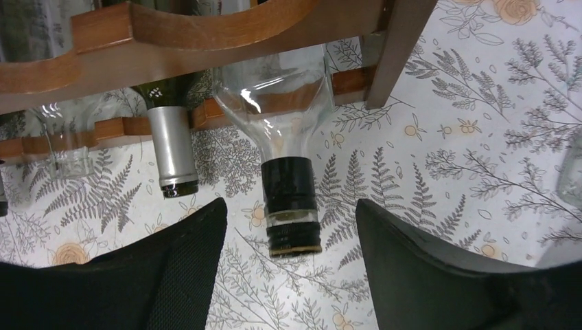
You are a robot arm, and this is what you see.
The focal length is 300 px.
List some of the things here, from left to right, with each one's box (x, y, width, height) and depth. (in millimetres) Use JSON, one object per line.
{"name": "wooden wine rack", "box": [0, 0, 436, 164], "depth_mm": 110}
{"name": "clear glass bottle", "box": [30, 94, 73, 85], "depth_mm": 245}
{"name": "green wine bottle", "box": [132, 0, 70, 198], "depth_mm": 221}
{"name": "clear glass bottle", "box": [213, 45, 120, 212], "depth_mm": 170}

